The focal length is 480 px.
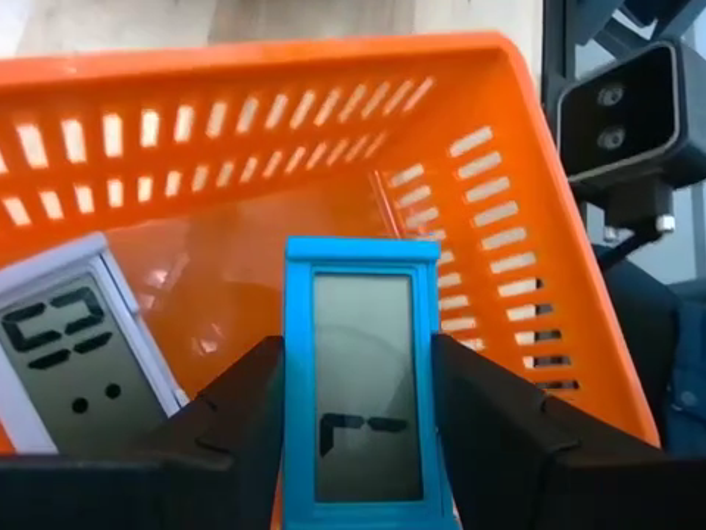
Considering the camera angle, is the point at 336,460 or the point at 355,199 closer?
the point at 336,460

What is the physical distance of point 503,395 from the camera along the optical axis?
0.251 feet

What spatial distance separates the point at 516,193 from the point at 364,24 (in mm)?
94

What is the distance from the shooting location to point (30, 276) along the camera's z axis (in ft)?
0.34

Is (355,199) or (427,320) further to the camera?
(355,199)

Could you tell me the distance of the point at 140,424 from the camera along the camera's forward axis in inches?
4.33

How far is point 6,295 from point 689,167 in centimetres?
20.3

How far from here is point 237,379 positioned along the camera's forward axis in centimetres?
7.9

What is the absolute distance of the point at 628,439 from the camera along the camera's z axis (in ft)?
0.21

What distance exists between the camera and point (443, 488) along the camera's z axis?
0.297ft

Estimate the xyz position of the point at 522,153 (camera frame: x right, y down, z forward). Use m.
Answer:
(0.043, -0.028, 0.125)

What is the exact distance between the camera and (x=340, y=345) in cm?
9.7

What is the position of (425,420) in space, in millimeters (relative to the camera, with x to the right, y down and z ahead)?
(14, 30, 94)

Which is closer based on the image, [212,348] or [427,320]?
[427,320]

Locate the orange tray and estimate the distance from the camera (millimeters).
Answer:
(533, 221), 129 millimeters

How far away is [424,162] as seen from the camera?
0.15 meters

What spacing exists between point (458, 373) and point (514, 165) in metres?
0.07

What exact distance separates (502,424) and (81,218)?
10.8 cm
